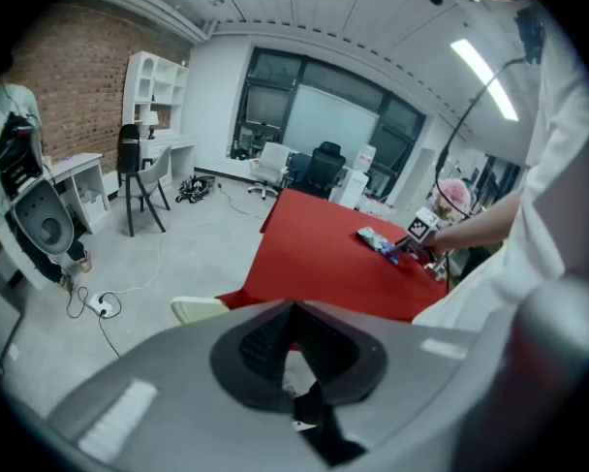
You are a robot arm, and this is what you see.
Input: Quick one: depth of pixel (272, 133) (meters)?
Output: Around 2.433 meters.
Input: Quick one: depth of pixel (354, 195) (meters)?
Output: Around 2.440 meters.
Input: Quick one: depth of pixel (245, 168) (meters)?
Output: Around 2.532 meters.
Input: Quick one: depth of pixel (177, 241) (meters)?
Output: Around 1.144 meters.
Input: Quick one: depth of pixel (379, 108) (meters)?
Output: Around 2.058 meters.
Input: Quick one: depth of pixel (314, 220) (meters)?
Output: Around 0.534 meters.
